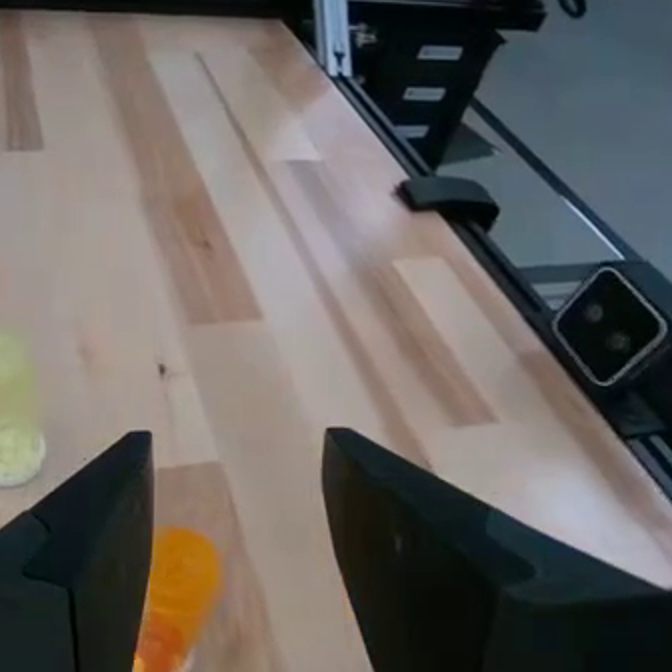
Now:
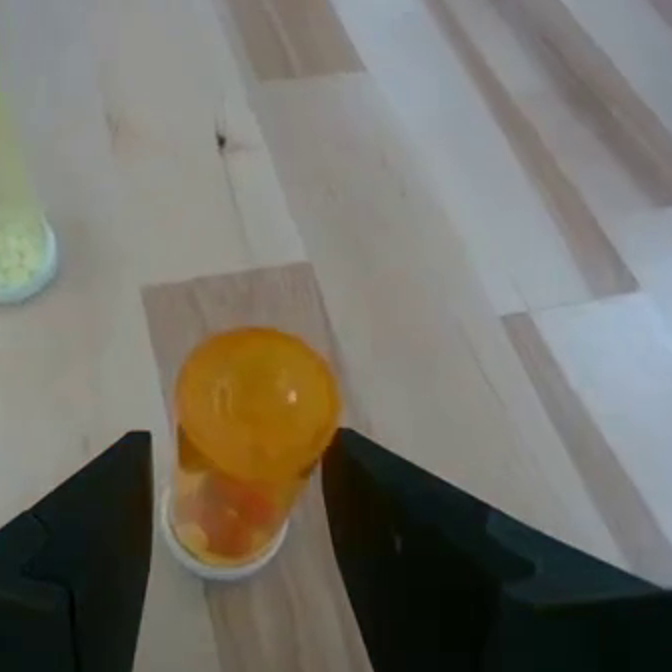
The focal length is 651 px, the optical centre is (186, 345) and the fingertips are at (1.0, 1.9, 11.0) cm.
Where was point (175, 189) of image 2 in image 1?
[128, 403]
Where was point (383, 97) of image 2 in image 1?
[274, 339]
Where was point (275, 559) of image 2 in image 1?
out of view
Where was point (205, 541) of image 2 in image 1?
[142, 666]
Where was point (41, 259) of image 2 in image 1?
[34, 455]
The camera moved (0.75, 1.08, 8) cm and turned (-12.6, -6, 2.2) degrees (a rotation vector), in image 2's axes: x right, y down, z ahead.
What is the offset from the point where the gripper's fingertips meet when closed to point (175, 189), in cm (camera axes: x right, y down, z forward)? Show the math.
In image 1: (128, 403)
Lens distortion: small
Corrected for the turn = (128, 403) rotated by (12.6, 6, -2.2) degrees = (196, 260)
Shift in y = 260 - 189 = 71 px
Pixels from centre = 260 - 345 = -85 px
Depth = (focal length * move down - pixels from centre * move ahead) / shift = (651 * 1.08 - (-85) * 8) / 71 = (703.08 - (-680)) / 71 = 1383.08 / 71 = 19.5 cm
Right of the camera = (x - centre x) * depth / focal length = (175 - 186) * 19.5 / 651 = -0.3 cm
Down from the camera = (y - centre y) * depth / focal length = (189 - 345) * 19.5 / 651 = -4.7 cm
Offset = (right, down, depth) - fingertips = (-0.3, -4.7, 19.5) - (1.0, 1.9, 11.0) = (-1.3, -6.6, 8.5) cm
Between the fingers? no
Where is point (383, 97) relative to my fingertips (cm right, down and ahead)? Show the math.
In image 1: (274, 339)
Lens distortion: small
Corrected for the turn = (274, 339) rotated by (12.6, 6, -2.2) degrees = (345, 186)
Shift in y = 186 - 97 = 89 px
Pixels from centre = 186 - 345 = -159 px
Depth = (focal length * move down - pixels from centre * move ahead) / shift = (651 * 1.08 - (-159) * 8) / 89 = (703.08 - (-1272)) / 89 = 1975.08 / 89 = 22.2 cm
Right of the camera = (x - centre x) * depth / focal length = (383 - 186) * 22.2 / 651 = 6.7 cm
Down from the camera = (y - centre y) * depth / focal length = (97 - 345) * 22.2 / 651 = -8.5 cm
Offset = (right, down, depth) - fingertips = (6.7, -8.5, 22.2) - (1.0, 1.9, 11.0) = (5.7, -10.4, 11.2) cm
Between the fingers? no
